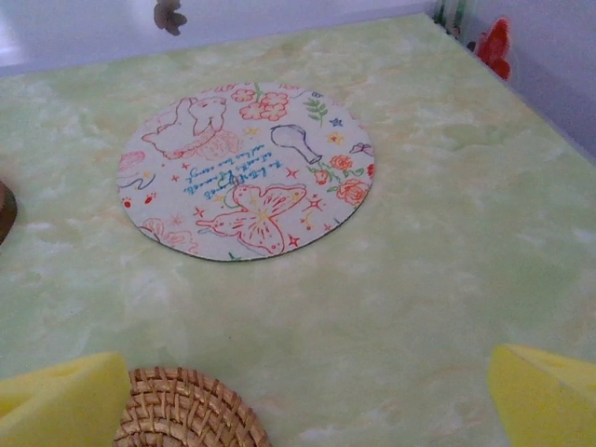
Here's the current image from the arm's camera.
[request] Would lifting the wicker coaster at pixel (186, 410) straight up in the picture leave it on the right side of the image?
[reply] no
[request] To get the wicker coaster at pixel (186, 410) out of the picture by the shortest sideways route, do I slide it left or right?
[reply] left
